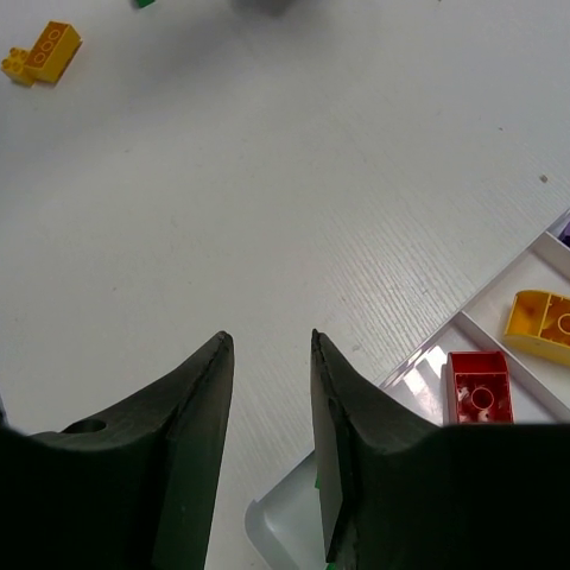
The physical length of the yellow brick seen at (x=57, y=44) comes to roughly 7 cm.
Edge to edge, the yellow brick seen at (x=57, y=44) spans 4 cm.
